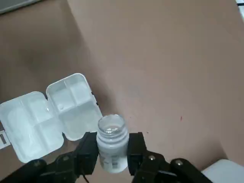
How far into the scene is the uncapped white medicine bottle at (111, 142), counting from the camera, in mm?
Roughly 115 millimeters from the viewpoint.
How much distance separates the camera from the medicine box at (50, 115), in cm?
Maybe 26.1 centimeters.
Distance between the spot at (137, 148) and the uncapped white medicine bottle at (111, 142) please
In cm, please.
It comes to 2.1 centimeters.
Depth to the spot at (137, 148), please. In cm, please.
11.4 centimeters from the camera.
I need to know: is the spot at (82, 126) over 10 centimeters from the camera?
yep
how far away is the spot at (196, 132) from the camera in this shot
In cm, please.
Maybe 31.2 centimeters.
